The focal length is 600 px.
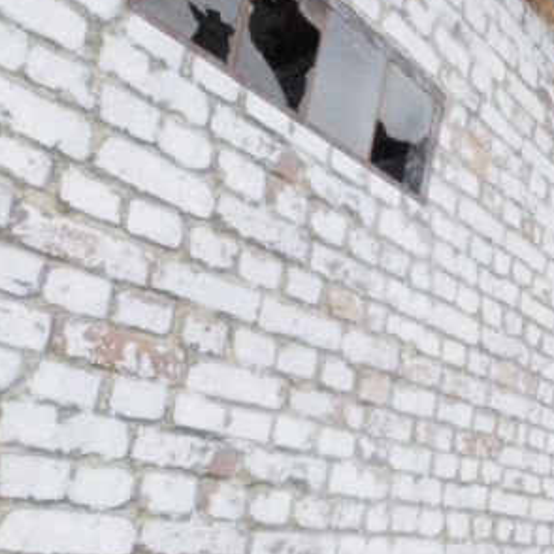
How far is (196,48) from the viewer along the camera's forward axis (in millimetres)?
3752

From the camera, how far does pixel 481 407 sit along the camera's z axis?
567cm

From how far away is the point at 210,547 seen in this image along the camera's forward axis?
141 inches

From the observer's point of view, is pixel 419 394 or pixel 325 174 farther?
pixel 419 394

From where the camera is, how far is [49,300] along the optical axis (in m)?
3.02

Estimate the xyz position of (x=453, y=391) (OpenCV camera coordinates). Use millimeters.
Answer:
(1561, 1035, 5372)

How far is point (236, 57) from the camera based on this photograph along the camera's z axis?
8869mm

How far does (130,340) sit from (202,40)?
20.9 feet

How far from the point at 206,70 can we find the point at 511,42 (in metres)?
3.80

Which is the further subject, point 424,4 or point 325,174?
point 424,4

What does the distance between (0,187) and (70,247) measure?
44 cm

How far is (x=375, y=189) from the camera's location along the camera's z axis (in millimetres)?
4773

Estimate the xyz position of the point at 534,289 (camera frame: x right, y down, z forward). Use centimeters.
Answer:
(266, 16, 641)

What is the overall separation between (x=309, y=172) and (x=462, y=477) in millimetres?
3150

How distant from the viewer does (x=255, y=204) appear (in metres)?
3.96

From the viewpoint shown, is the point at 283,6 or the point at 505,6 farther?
the point at 283,6

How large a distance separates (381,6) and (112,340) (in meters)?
3.38

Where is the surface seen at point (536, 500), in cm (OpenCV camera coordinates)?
(274, 239, 633)

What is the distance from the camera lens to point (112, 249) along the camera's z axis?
327 cm

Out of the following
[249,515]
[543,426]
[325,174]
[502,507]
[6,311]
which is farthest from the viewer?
[543,426]

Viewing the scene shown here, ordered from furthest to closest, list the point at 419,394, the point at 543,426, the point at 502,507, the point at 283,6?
the point at 283,6 → the point at 543,426 → the point at 502,507 → the point at 419,394

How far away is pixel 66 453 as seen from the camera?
302cm

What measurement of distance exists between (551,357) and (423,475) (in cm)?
249
